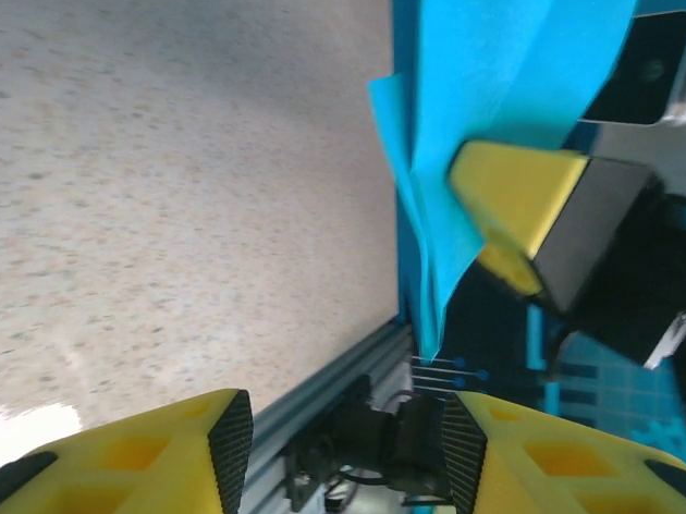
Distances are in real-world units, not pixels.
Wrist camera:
**Q: distance between pixel (292, 335) and pixel (458, 218)? A rough figure will do. Reply in plain English.**
Straight-line distance, pixel (292, 335) to pixel (458, 218): 29 cm.

**Pixel (292, 335) — depth? A rough figure will do. Reply in plain English.**
From the look of it, pixel (292, 335) is 41 cm from the camera.

**Tell me if pixel (351, 143) is beyond 70 cm from the camera. Answer yes or no.**
No

**camera to pixel (418, 456) longer than camera to pixel (458, 218)? Answer yes or no.**
Yes

**Next: pixel (270, 258) or pixel (372, 499), which is closer to the camera? Reply in plain English.**
Comparing pixel (270, 258) and pixel (372, 499), the smaller distance from the camera belongs to pixel (270, 258).

**Estimate depth: pixel (273, 156). A rough figure will do. Reply in plain English.**
The scene depth at pixel (273, 156) is 38 cm.

